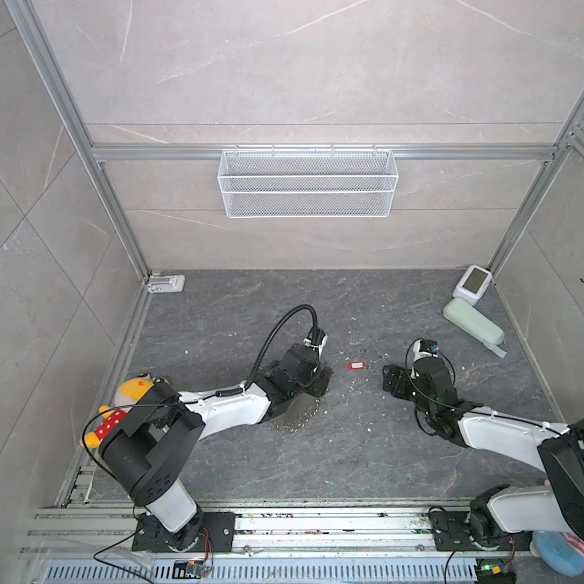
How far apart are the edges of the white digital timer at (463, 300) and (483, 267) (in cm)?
14.7
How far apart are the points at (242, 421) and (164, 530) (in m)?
0.226
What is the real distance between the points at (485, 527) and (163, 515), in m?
0.556
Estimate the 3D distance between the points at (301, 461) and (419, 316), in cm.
55.6
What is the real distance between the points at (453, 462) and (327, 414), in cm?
30.9
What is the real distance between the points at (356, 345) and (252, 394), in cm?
49.3
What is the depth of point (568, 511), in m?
0.458
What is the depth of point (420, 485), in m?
0.812
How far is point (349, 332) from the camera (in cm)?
107.8
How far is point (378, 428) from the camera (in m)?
0.896
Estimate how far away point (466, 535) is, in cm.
74.2
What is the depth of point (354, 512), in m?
0.781
